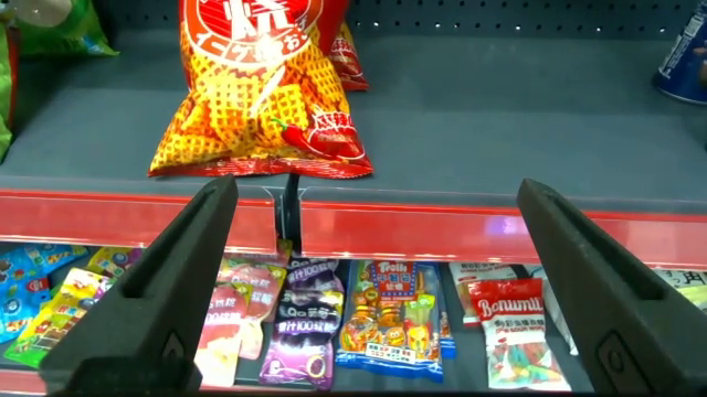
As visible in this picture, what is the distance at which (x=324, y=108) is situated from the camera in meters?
0.236

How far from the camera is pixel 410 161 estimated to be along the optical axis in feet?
0.916

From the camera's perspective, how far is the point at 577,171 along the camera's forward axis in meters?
0.276

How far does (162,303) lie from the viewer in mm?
70

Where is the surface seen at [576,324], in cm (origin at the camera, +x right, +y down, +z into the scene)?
(5.9, 3.2, 9.4)

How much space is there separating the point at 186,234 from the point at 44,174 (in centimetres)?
25.4

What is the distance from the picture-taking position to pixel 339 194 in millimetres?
240

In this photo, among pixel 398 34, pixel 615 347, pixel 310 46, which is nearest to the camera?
pixel 615 347

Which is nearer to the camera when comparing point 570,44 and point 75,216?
point 75,216

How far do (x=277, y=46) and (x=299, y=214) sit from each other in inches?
4.28

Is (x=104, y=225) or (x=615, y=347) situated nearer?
(x=615, y=347)

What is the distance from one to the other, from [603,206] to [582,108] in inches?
5.09

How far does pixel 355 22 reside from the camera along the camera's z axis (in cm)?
46.2

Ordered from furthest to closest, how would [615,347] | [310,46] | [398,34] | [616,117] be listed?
[398,34] → [616,117] → [310,46] → [615,347]

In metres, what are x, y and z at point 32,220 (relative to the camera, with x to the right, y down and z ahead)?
(-0.228, 0.012, 0.258)

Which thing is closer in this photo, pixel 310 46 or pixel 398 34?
pixel 310 46

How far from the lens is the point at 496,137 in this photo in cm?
30.6

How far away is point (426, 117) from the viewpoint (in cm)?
32.7

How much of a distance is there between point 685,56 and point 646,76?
0.188 ft

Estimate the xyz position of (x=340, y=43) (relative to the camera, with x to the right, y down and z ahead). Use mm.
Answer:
(-10, -149, 336)

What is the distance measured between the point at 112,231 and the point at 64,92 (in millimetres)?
185

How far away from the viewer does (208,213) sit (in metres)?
0.098

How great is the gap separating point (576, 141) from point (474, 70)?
142mm
